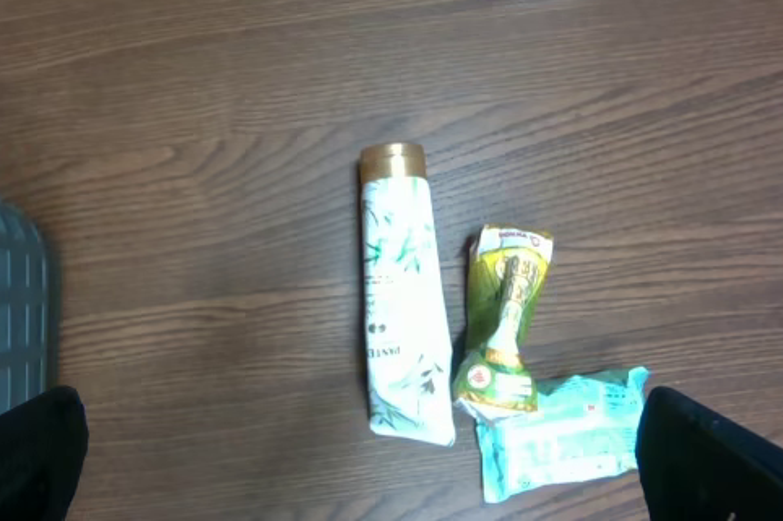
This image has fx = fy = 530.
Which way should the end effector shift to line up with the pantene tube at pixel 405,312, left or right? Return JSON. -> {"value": "right"}
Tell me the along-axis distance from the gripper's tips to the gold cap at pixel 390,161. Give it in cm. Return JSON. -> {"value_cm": 28.9}
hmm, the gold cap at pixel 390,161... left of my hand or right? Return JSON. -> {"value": "right"}
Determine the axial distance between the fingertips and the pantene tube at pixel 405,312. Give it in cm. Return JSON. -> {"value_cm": 22.9}
